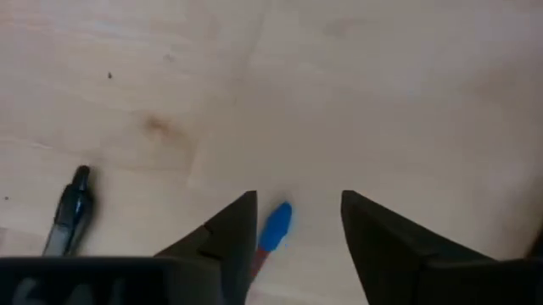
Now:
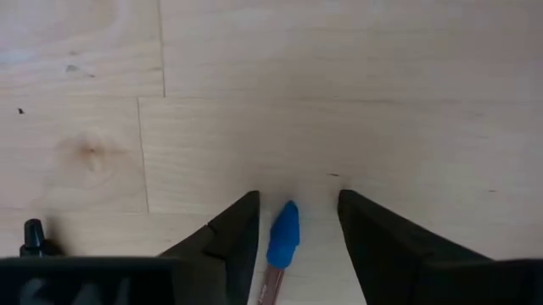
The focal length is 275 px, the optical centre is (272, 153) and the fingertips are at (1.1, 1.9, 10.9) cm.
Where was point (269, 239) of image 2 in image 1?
[265, 225]
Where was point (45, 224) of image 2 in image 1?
[93, 172]
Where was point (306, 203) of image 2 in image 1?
[299, 203]
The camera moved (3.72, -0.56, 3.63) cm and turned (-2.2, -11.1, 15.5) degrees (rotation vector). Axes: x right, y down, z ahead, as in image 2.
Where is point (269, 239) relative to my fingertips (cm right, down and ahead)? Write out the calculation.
Same point in image 1: (265, 225)
Lens distortion: small
Without the rotation = (265, 225) rotated by (2.2, 11.1, -15.5) degrees = (336, 207)
Shift in x = 336 - 269 = 67 px
Pixels from centre = 336 - 272 = 64 px
Depth = (focal length * move right - pixels from centre * move ahead) / shift = (275 * 3.72 - 64 * 3.63) / 67 = (1023 - 232.32) / 67 = 790.68 / 67 = 11.8 cm
Right of the camera = (x - centre x) * depth / focal length = (269 - 272) * 11.8 / 275 = -0.1 cm
Down from the camera = (y - centre y) * depth / focal length = (239 - 153) * 11.8 / 275 = 3.7 cm
From the fingertips = (right, down, depth) - fingertips = (-0.1, 3.7, 11.8) - (1.1, 1.9, 10.9) = (-1.2, 1.8, 0.9) cm
Would the fingertips close on that exact spot? no
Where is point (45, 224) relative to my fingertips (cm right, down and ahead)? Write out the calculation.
Same point in image 1: (93, 172)
Lens distortion: small
Without the rotation = (93, 172) rotated by (2.2, 11.1, -15.5) degrees = (170, 196)
Shift in x = 170 - 45 = 125 px
Pixels from centre = 170 - 272 = -102 px
Depth = (focal length * move right - pixels from centre * move ahead) / shift = (275 * 3.72 - (-102) * 3.63) / 125 = (1023 - (-370.26)) / 125 = 1393.26 / 125 = 11.1 cm
Right of the camera = (x - centre x) * depth / focal length = (45 - 272) * 11.1 / 275 = -9.2 cm
Down from the camera = (y - centre y) * depth / focal length = (224 - 153) * 11.1 / 275 = 2.9 cm
From the fingertips = (right, down, depth) - fingertips = (-9.2, 2.9, 11.1) - (1.1, 1.9, 10.9) = (-10.3, 1.0, 0.2) cm
Would the fingertips close on that exact spot? no
